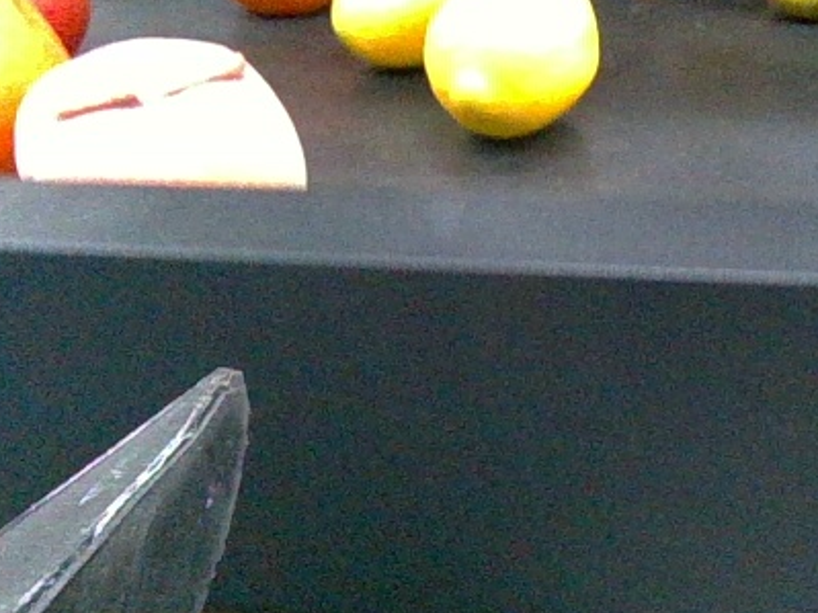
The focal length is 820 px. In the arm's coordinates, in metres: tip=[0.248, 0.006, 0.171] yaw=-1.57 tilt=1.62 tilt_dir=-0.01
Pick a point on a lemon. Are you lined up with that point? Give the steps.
Lemon: at (511, 44)
Spot straight below the gripper: below the image
Offset right in the image ≈ -0.013 m
Offset up in the image ≈ 0.238 m
Image right, in the arm's axes = (cos(yaw), sin(yaw)) = (cos(-1.57), sin(-1.57)) = (0.001, -1.000)
Image up, in the arm's axes = (-sin(yaw), cos(yaw)) = (1.000, 0.001)
Move = offset right × image right + offset up × image up = -0.013 × (0.001, -1.000) + 0.238 × (1.000, 0.001) = (0.238, 0.013) m
Target = tip + move = (0.248, 0.006) + (0.238, 0.013) = (0.486, 0.019) m
Length of the move = √(0.238² + 0.013²) = 0.238 m
Lined up (within 0.02 m)? 0.238 ≥ 0.02, so no
